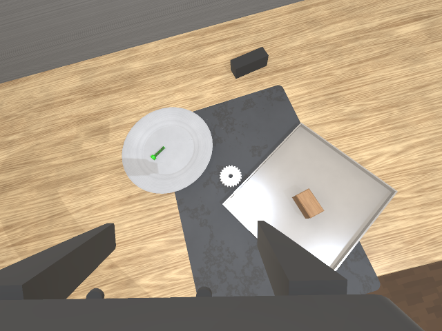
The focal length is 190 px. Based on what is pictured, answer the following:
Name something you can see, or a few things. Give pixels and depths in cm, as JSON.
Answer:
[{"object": "gear", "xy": [232, 180], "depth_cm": 39.0}, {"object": "bolt", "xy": [157, 153], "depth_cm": 42.0}, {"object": "tray", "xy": [330, 184], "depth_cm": 37.5}, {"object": "block", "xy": [307, 204], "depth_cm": 33.8}, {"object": "plate", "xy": [177, 155], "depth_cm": 42.3}]

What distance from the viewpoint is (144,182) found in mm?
402

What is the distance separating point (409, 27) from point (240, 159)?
0.550 metres

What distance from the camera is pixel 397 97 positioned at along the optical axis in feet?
1.382

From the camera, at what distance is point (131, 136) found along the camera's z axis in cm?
43.9

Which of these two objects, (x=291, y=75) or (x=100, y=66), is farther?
(x=100, y=66)

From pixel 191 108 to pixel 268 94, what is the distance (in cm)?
19.1

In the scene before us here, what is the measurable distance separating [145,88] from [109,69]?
0.137m

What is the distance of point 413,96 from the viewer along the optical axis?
419mm

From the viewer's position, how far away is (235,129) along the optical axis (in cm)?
43.4

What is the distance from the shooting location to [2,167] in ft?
1.517

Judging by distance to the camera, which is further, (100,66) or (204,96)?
(100,66)

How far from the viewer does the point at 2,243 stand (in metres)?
0.405

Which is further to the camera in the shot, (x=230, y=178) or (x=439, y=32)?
(x=439, y=32)

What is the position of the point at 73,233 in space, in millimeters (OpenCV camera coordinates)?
(-308, 143, 397)

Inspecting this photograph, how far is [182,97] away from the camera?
476 millimetres

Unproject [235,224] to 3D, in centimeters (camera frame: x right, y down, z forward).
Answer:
(2.9, 11.5, 37.2)

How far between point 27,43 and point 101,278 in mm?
661
